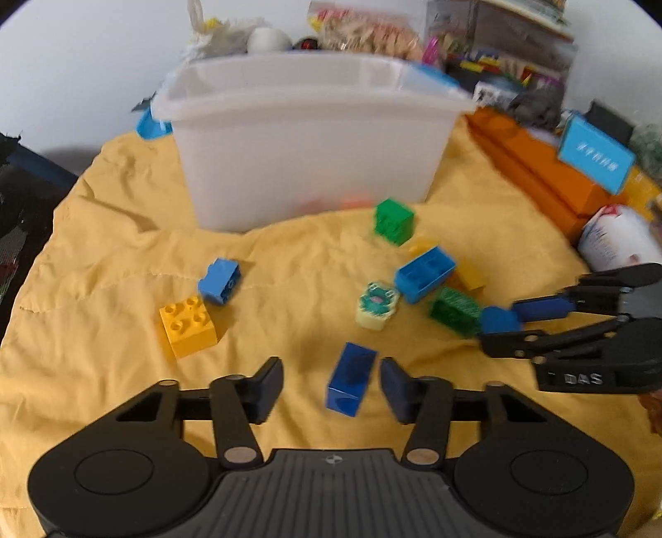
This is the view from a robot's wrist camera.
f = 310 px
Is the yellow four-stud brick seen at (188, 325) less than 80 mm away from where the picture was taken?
nope
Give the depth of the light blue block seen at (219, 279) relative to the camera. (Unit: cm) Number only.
20.4
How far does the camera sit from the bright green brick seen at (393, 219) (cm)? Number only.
24.6
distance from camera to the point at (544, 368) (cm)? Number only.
12.1
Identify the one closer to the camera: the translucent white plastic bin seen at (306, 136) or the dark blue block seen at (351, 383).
dark blue block
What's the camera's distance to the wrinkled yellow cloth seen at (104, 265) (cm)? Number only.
21.3
